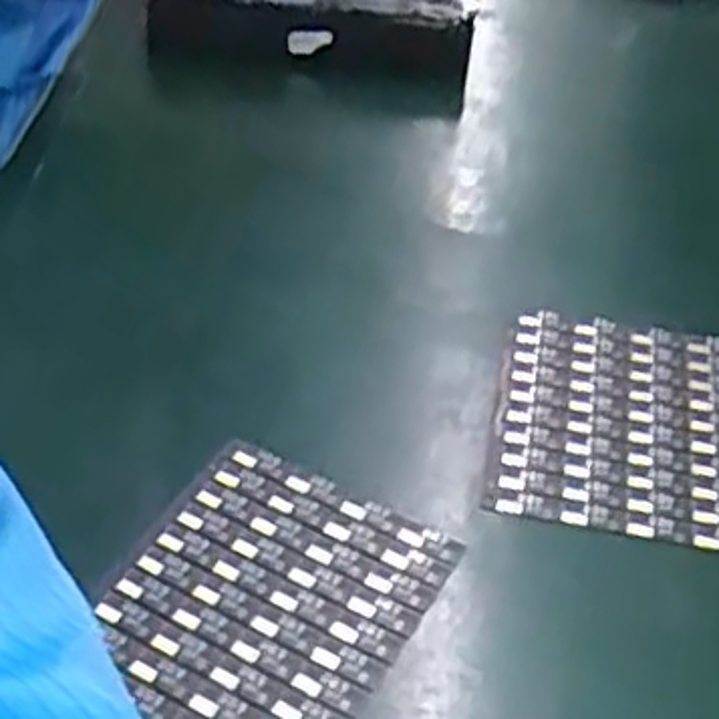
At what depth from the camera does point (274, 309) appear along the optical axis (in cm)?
52.7

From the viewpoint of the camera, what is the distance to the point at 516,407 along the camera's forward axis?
0.409 metres

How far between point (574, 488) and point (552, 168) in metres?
0.502

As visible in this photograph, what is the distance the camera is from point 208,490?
372mm

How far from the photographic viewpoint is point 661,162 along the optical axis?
0.776 metres

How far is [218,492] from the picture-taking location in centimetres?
37.1

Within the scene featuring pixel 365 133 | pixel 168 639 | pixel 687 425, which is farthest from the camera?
pixel 365 133

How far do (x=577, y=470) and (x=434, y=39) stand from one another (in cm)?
26.1

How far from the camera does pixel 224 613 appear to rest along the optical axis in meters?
0.339

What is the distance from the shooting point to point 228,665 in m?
0.327

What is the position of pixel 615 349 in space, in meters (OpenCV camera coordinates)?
(0.089, -0.003, 0.429)

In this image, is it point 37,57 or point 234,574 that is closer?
point 234,574

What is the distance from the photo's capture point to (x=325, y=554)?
355 mm

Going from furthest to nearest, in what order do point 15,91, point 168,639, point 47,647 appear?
point 15,91
point 168,639
point 47,647

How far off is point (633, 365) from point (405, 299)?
114 millimetres

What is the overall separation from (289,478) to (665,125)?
44.6 cm

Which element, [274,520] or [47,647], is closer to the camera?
[47,647]

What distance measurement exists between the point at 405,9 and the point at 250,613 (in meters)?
0.326

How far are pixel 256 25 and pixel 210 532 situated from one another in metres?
0.309

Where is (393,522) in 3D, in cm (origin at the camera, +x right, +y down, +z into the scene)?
(1.0, 4.9, 36.4)

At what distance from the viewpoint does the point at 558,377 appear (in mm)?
417

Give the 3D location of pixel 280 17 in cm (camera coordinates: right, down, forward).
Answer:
(-3.7, -16.0, 57.0)

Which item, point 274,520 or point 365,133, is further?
point 365,133
